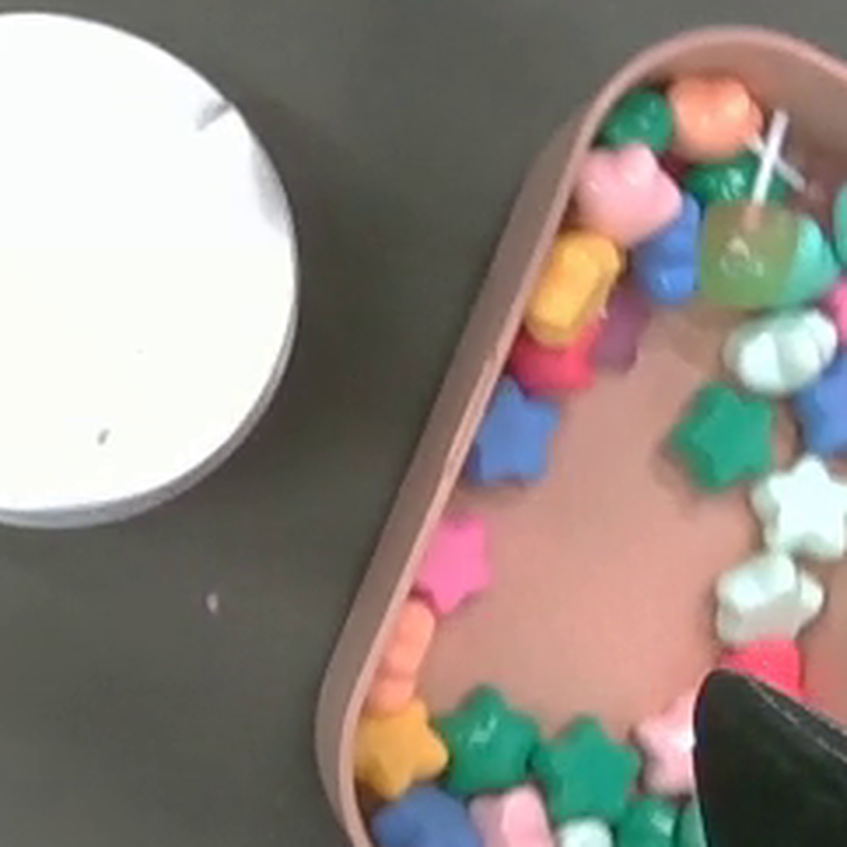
To grasp the candy located at (x=729, y=435), the gripper must open about 2.2 centimetres.
Measured in 3D, the distance from the oval pink tray located at (x=572, y=582) to the candy located at (x=729, y=435) is 4.6 centimetres.
